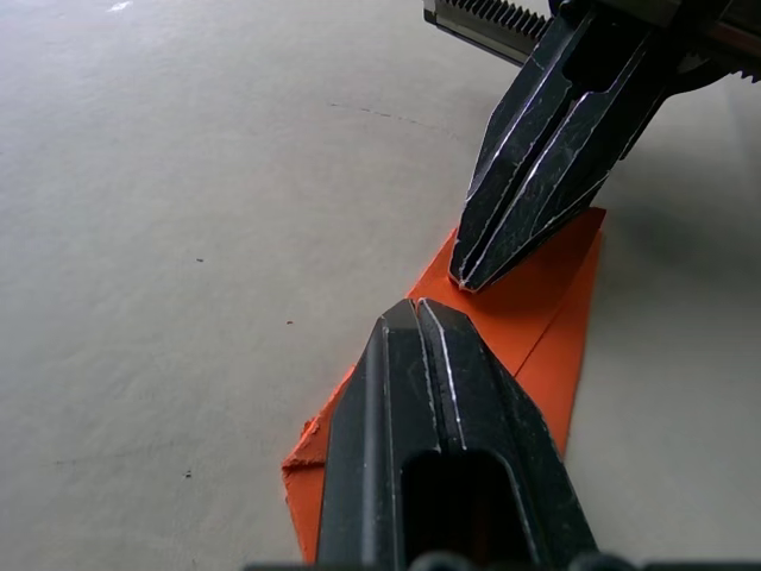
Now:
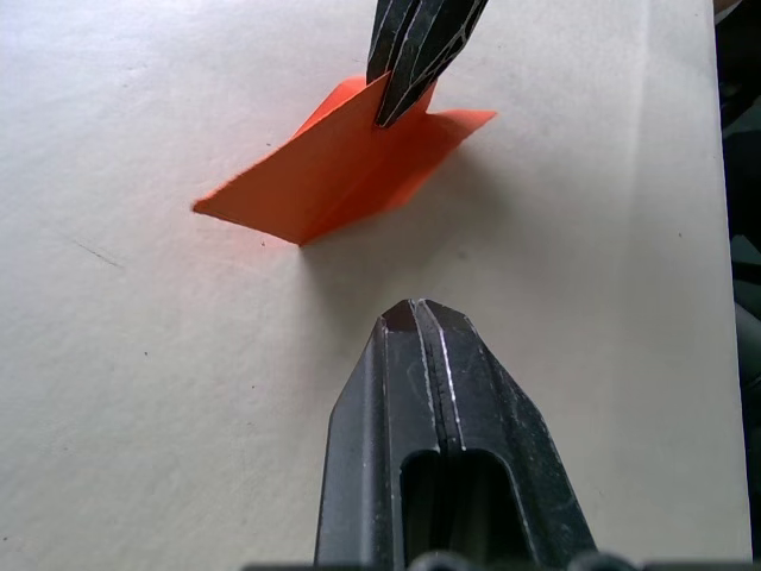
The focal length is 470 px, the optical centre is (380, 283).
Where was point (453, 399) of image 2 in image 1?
on the gripper
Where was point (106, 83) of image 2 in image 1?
out of view
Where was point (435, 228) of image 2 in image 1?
hidden
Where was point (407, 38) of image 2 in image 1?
moved
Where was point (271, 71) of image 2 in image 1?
[205, 137]
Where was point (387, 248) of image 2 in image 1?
hidden
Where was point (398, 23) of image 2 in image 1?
moved
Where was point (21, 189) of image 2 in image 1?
out of view
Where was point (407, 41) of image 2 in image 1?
moved
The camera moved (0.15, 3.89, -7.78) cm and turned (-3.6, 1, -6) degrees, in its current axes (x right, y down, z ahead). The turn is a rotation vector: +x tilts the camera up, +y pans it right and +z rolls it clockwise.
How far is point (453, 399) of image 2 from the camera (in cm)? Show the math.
In image 1: it moves with the camera, so can't triangulate
Estimated depth ≈ 6.4 cm
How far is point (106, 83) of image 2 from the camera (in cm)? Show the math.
In image 1: out of view, so can't triangulate
Estimated depth ≈ 18.0 cm
